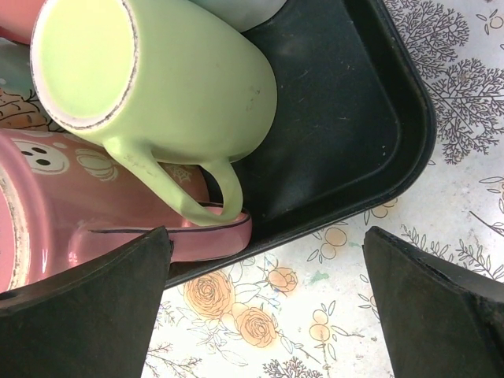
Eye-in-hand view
> Sweeping right in the camera image, does the gripper travel toward or away from the mug @ (154, 82)?
Away from
> In a left-to-right mirrored copy of this picture, which half holds the part of the black tray @ (339, 157): right or left?
Left
